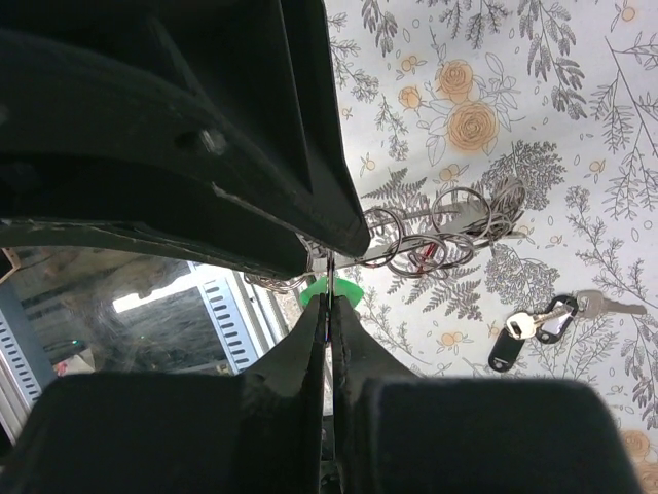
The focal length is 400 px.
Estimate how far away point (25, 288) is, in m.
0.538
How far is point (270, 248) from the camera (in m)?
0.140
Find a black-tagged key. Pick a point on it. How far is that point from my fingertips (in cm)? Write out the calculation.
Where the fingertips would meet: at (330, 302), depth ≈ 14.9 cm
Black-tagged key: at (504, 355), depth ≈ 37.0 cm
Ahead = object depth - fingertip depth = 37.0 - 14.9 = 22.1 cm
Right of the fingertips ≈ 15.9 cm
Down from the fingertips ≈ 7.7 cm
Total distance = √(ahead² + right² + down²) = √(22.1² + 15.9² + 7.7²) = 28.3 cm
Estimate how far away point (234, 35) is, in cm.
9.4
